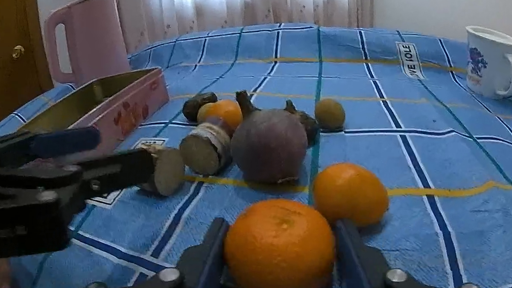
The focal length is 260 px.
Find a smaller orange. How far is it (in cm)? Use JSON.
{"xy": [350, 193], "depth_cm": 12.3}
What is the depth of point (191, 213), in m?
0.15
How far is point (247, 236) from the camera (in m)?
0.10
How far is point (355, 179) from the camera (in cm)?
12.7
